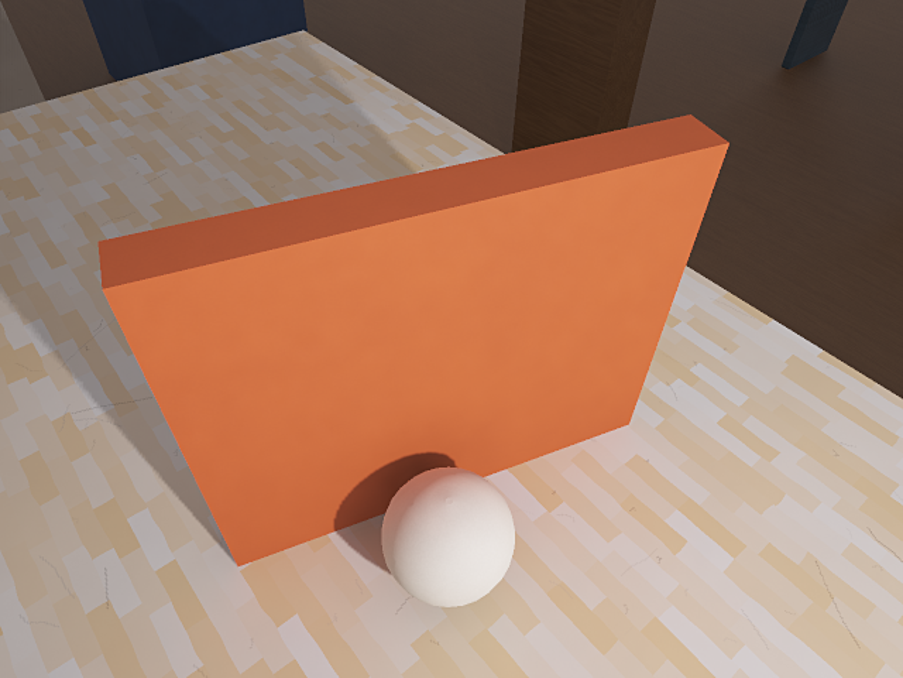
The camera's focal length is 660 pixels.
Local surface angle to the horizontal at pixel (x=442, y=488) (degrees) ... 15 degrees
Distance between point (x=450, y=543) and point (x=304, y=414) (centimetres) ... 7.5 cm
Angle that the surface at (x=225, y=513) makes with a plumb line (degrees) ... 0 degrees
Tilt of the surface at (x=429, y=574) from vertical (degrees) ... 28 degrees
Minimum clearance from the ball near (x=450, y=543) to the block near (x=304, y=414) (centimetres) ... 0.7 cm
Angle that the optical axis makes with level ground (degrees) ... 46 degrees
